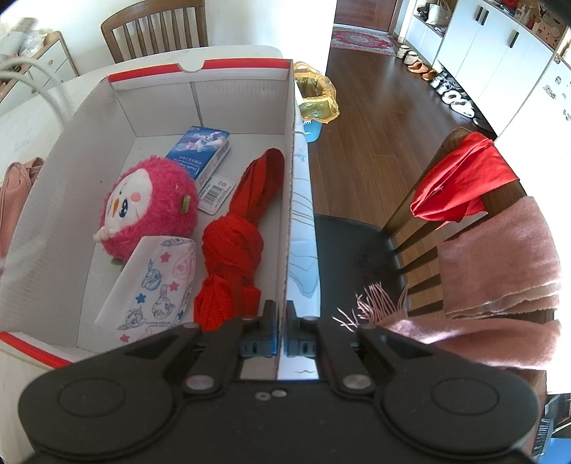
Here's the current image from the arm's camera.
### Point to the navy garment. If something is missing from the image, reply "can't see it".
can't see it

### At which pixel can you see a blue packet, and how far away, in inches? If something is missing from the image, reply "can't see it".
(200, 150), 9.9 inches

